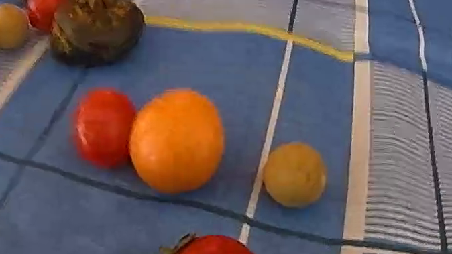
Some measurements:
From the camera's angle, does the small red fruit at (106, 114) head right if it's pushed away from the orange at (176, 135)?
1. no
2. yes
1
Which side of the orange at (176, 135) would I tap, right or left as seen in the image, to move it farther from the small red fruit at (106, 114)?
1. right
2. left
2
